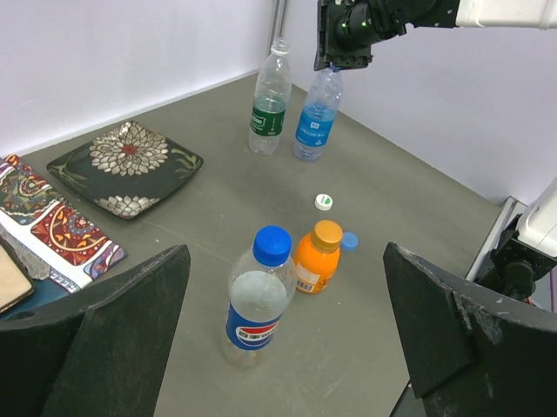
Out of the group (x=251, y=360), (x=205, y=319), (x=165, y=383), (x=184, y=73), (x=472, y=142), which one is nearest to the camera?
(x=165, y=383)

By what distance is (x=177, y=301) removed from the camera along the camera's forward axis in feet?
0.440

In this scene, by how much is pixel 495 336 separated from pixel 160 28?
0.796 m

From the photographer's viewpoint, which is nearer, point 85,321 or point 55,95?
point 85,321

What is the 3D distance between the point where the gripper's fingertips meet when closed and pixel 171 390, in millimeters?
339

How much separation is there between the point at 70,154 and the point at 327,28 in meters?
0.470

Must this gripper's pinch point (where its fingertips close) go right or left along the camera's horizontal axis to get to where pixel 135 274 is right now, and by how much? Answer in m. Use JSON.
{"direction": "left", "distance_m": 0.048}

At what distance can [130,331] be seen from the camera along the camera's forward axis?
3.77 inches

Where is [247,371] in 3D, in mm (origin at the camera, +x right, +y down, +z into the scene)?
(-44, 203, 422)

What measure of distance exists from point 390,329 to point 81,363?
491 mm

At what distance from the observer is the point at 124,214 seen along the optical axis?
1.709ft

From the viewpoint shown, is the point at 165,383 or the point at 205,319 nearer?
the point at 165,383

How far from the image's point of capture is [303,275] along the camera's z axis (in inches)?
18.96

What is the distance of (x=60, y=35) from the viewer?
1.851 feet

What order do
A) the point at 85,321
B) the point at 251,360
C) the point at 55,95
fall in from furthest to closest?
the point at 55,95 > the point at 251,360 > the point at 85,321

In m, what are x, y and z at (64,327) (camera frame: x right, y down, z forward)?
(-0.044, 0.024, 0.068)

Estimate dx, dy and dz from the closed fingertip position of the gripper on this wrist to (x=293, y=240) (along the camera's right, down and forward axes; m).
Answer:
(0.017, 0.033, 0.426)

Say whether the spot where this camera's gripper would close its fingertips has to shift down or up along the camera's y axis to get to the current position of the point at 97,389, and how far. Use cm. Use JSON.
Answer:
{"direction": "down", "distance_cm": 2.4}

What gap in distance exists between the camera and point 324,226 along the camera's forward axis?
1.474 ft

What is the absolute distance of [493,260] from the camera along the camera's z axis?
1.642ft

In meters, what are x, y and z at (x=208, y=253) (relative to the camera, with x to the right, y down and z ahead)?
(-0.116, 0.069, 0.527)

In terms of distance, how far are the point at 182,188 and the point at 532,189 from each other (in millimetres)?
731

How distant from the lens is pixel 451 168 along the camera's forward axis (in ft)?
2.650

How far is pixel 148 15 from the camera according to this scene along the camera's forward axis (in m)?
0.657

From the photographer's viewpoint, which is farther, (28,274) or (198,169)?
(198,169)

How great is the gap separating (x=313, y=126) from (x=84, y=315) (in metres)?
0.612

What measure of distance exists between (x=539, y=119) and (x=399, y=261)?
72.5 centimetres
